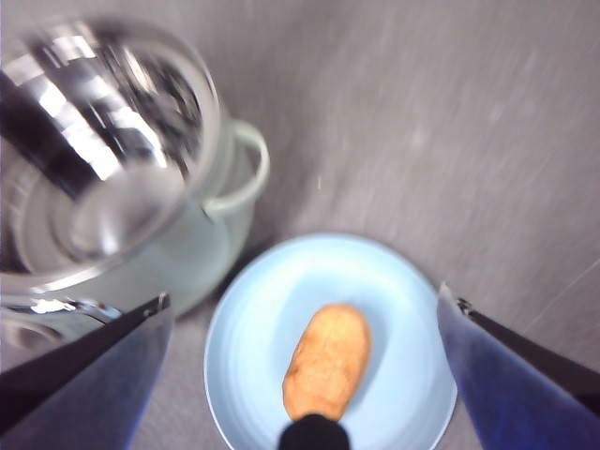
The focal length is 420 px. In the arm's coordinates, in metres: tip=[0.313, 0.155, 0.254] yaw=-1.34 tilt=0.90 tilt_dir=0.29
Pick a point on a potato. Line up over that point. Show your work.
Potato: pixel (328, 360)
Going straight down, the gripper lands at: (321, 395)
Gap right in the picture ~ 0.006 m
Gap up in the picture ~ 0.021 m
Picture right, in the arm's axes = (cos(yaw), sin(yaw)) = (cos(-1.34), sin(-1.34)) = (0.229, -0.973)
Picture up, in the arm's axes = (-sin(yaw), cos(yaw)) = (0.973, 0.229)
Move = gap right * picture right + gap up * picture up = 0.006 * (0.229, -0.973) + 0.021 * (0.973, 0.229) = (0.022, -0.001) m
Goal = tip + move = (0.313, 0.155) + (0.022, -0.001) = (0.335, 0.154) m
Length of the move = sqrt(0.022**2 + (-0.001)**2) = 0.022 m
Already lined up (within 0.02 m)? 0.022 >= 0.02, so no
